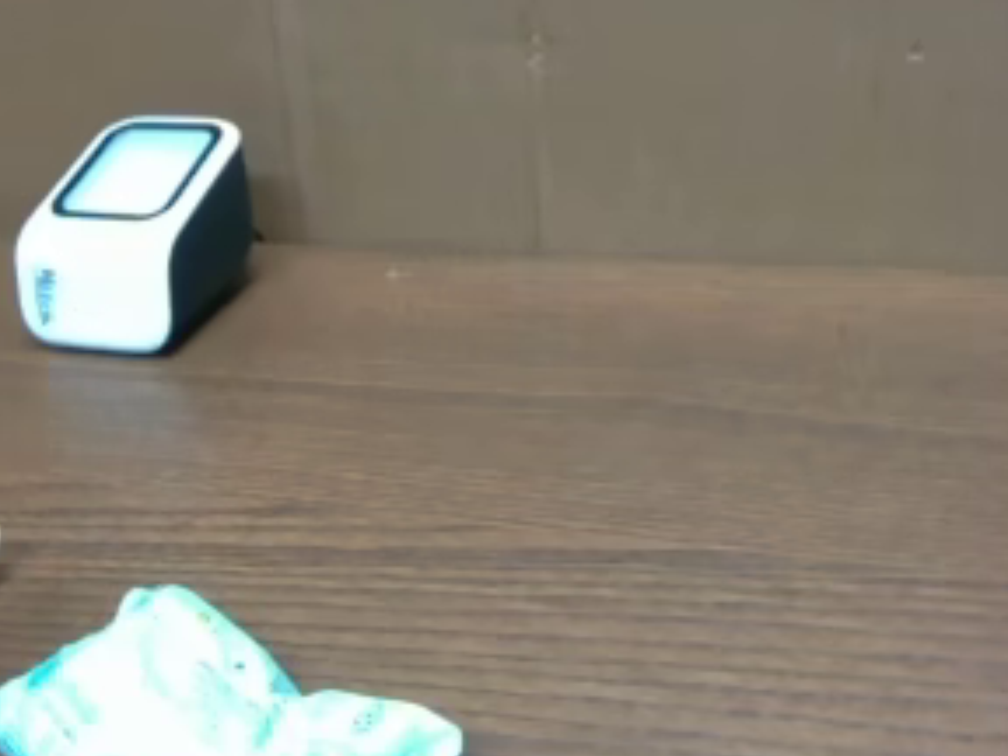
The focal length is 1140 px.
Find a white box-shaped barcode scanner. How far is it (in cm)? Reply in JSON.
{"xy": [134, 243], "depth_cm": 55.3}
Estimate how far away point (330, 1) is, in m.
0.628
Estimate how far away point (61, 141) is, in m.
0.719
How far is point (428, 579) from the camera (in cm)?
40.0
